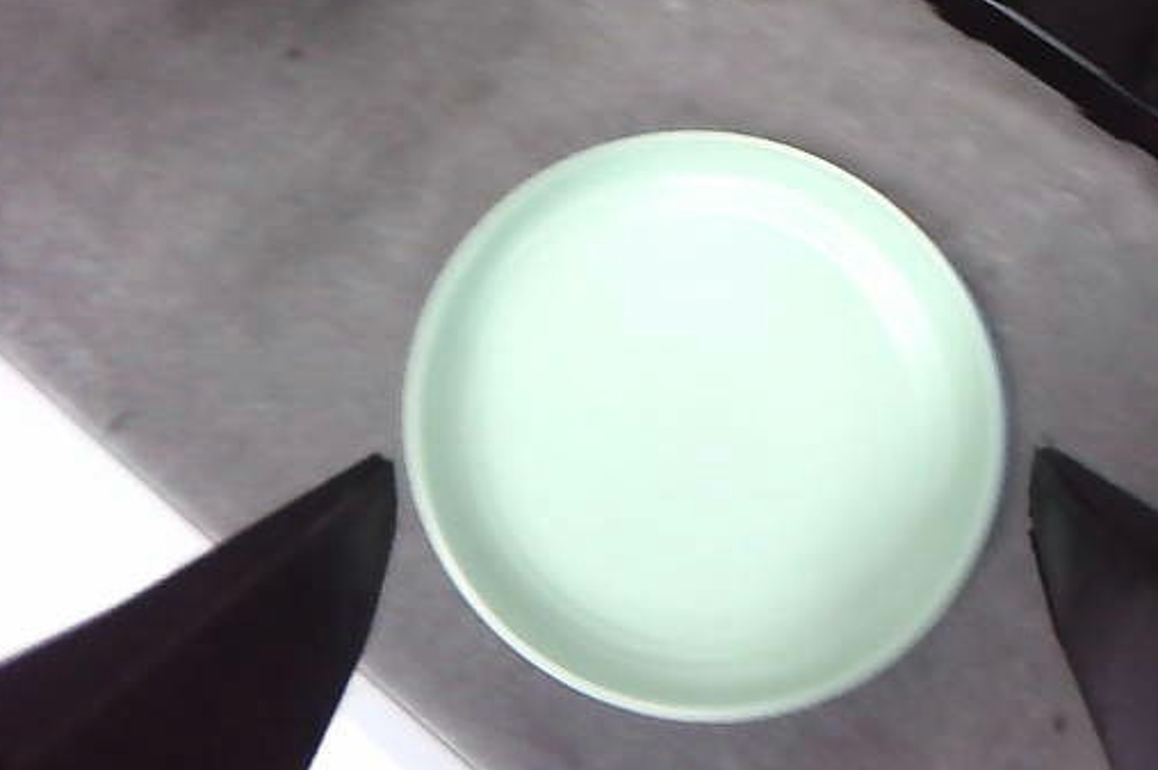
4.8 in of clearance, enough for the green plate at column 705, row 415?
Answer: No
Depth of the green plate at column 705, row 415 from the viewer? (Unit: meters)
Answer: 0.38 m
